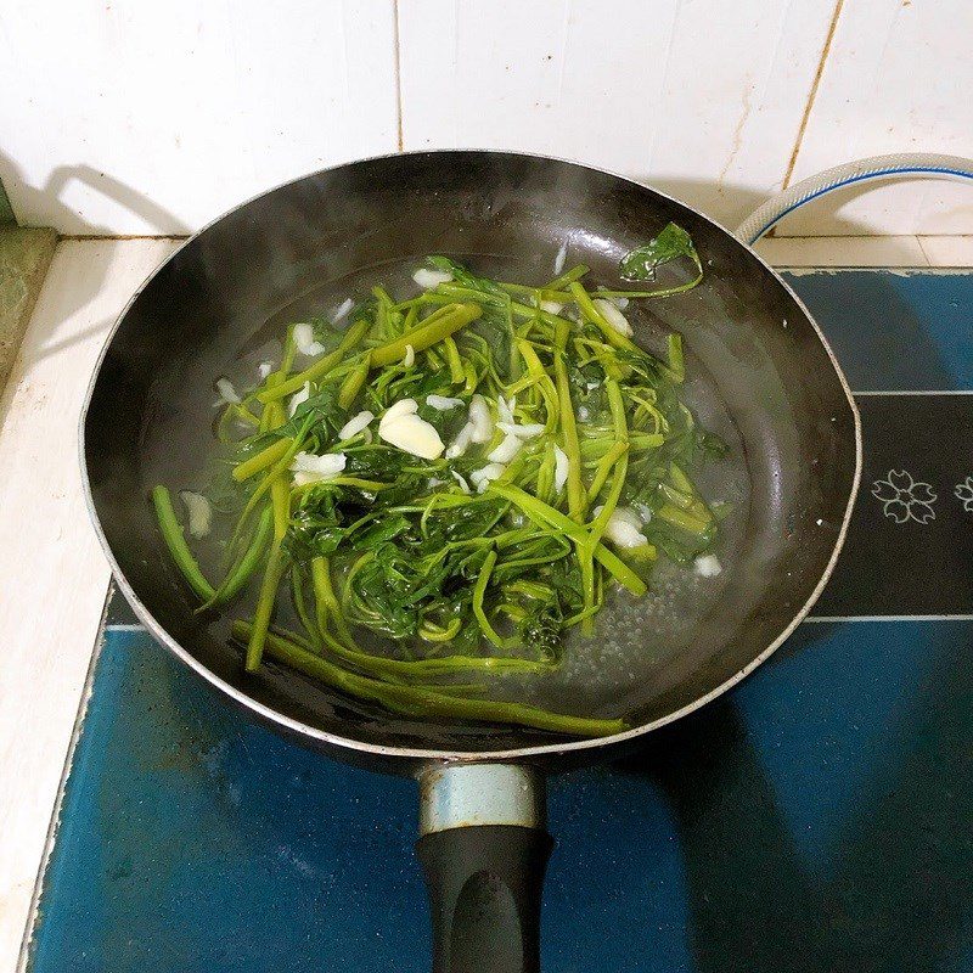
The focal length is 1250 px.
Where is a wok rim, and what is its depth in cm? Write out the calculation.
Pixel: (418, 751)
Edges: (96, 532), (856, 495)
Apparent span = sqrt((856 - 96)^2 + (532 - 495)^2) = 761 px
Actual span: about 23.5 cm
Distance = focal length * actual span / apparent span = 1250 * 23.5 / 761 = 38.6 cm
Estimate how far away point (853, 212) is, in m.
0.64
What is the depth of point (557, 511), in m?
0.47
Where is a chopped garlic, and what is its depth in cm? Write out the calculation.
Pixel: (410, 433)
Edges: (382, 416), (442, 453)
Apparent span = sqrt((442 - 382)^2 + (453 - 416)^2) = 70 px
Actual span: about 2.7 cm
Distance = focal length * actual span / apparent span = 1250 * 2.7 / 70 = 48.2 cm
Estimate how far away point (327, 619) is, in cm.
45.9
